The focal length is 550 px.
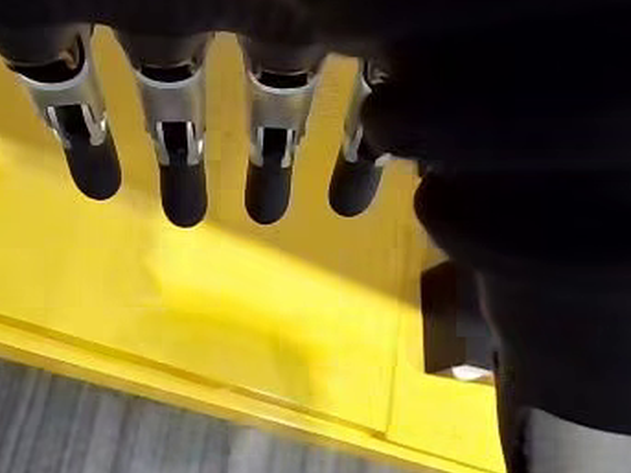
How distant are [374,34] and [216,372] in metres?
0.353

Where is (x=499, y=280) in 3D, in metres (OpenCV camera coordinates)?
(0.026, 0.006, 0.079)

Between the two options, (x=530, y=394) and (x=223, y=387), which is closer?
(x=530, y=394)

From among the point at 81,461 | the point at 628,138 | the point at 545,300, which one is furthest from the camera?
the point at 81,461

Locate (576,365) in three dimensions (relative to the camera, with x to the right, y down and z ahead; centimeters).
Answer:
(3.9, 1.9, 8.3)

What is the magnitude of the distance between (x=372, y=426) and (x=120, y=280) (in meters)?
0.224

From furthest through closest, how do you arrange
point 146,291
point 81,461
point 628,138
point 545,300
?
point 81,461, point 146,291, point 545,300, point 628,138

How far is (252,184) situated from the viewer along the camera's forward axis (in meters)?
0.193

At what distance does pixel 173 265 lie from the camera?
0.402 metres

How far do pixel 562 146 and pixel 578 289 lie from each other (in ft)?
0.072

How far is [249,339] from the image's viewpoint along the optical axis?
40.9 centimetres

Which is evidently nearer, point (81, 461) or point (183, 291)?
point (183, 291)

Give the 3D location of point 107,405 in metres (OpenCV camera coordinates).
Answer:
(-0.214, 0.174, 0.546)

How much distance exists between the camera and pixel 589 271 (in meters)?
0.068

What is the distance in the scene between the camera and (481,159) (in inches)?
2.59

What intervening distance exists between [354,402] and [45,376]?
12.33 inches

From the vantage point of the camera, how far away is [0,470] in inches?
19.01

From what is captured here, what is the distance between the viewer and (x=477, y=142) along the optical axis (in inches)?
2.52

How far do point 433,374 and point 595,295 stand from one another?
0.424 metres

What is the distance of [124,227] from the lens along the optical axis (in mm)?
396

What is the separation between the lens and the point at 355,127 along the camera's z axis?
0.148m

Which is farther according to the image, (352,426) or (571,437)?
(352,426)
